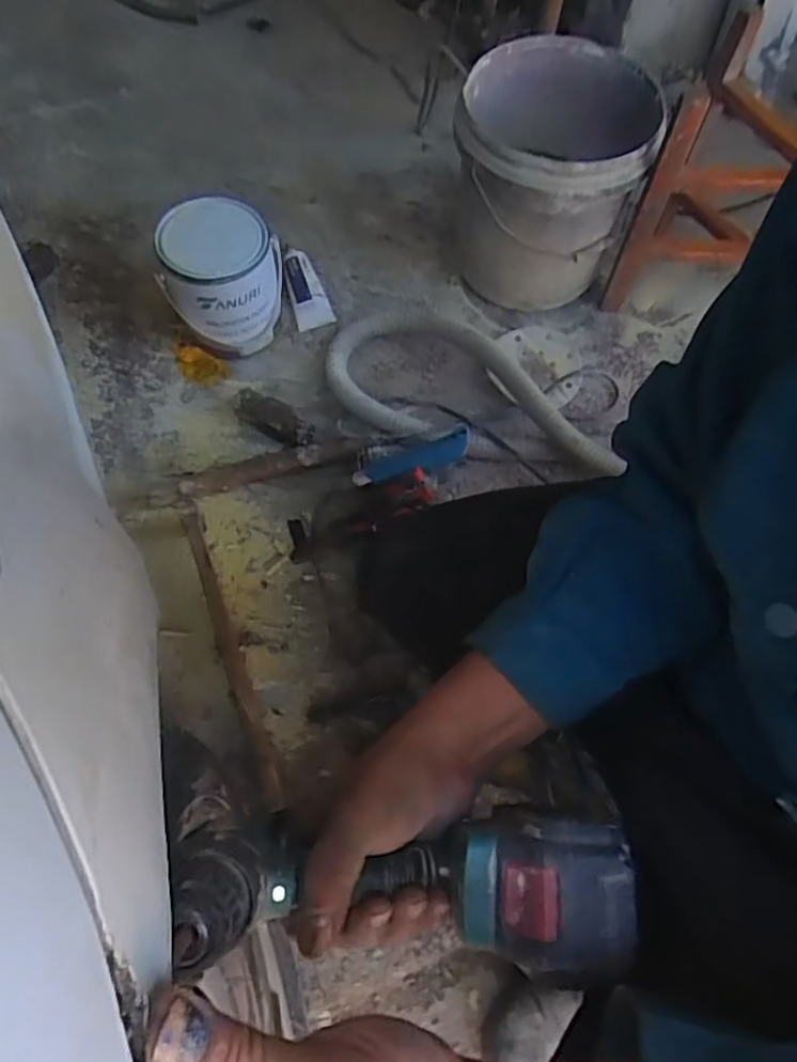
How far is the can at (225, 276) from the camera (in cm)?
96.1
